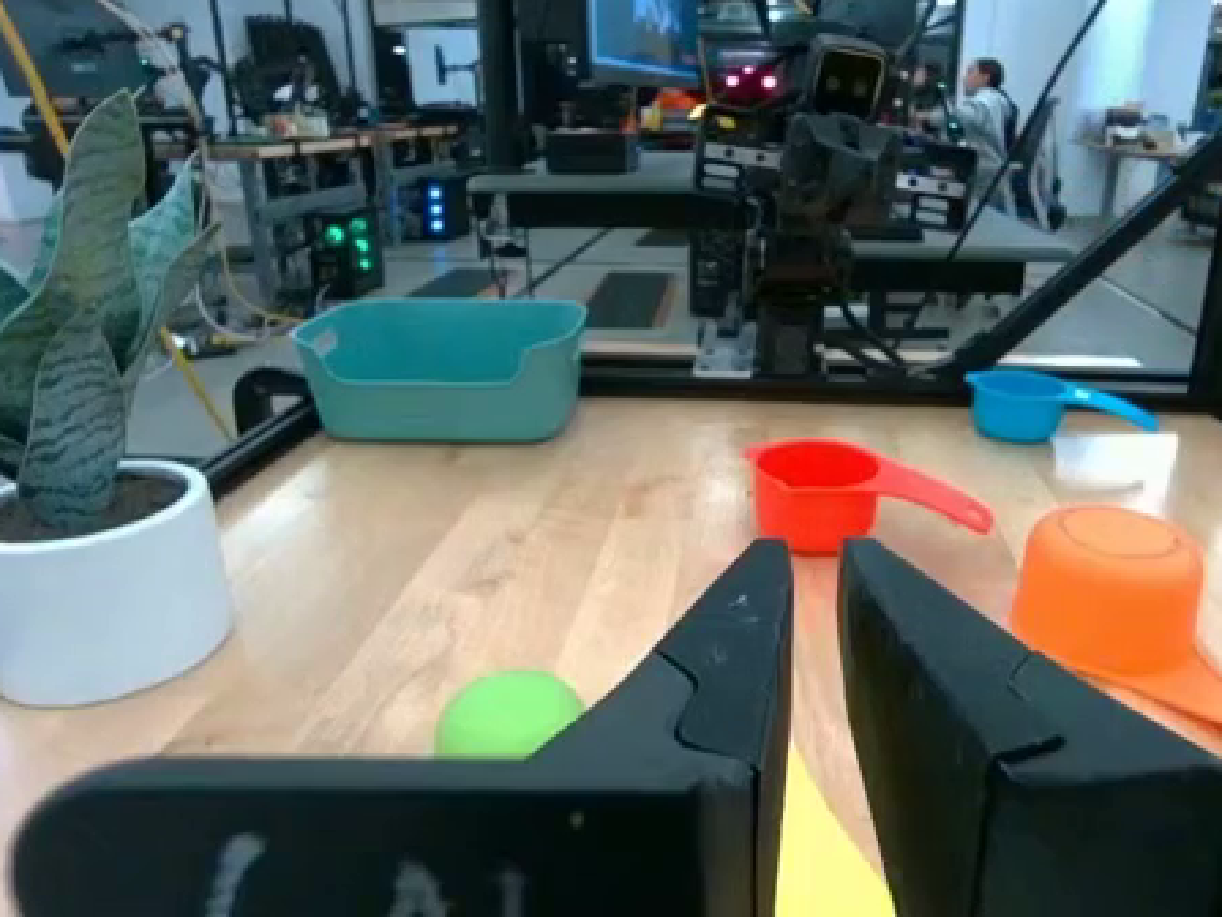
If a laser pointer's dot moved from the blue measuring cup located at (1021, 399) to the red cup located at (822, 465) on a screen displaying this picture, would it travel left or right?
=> Left
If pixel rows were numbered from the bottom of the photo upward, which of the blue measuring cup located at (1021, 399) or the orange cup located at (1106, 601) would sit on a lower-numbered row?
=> The orange cup
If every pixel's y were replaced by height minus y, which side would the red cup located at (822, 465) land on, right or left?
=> Right
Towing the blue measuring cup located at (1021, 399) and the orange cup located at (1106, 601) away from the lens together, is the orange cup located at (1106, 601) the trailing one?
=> Yes
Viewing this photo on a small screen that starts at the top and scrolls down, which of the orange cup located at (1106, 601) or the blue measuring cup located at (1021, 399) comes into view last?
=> The orange cup
